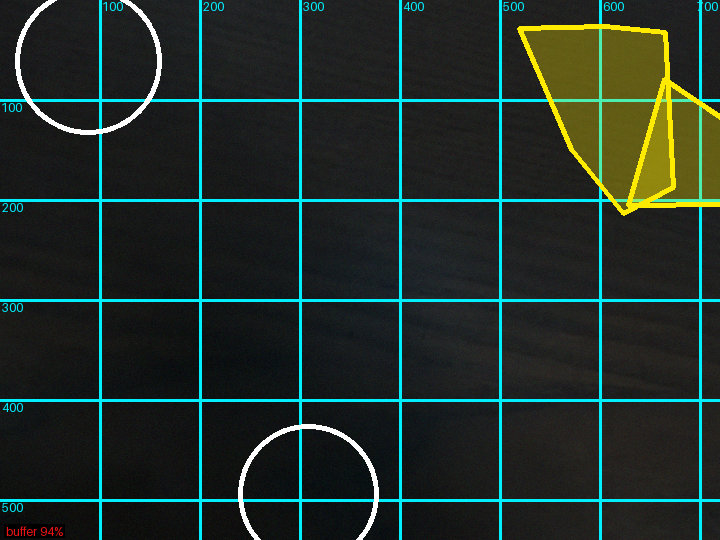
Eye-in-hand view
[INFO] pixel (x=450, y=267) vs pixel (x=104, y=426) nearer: Pixel (x=104, y=426).
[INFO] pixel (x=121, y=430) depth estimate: 17.7 cm.
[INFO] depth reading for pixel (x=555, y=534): 19.2 cm.
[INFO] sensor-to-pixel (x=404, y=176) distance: 22.7 cm.
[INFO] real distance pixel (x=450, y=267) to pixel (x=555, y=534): 7.6 cm.
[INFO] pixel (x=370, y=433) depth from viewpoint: 19.1 cm.
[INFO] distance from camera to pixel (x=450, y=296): 21.4 cm.
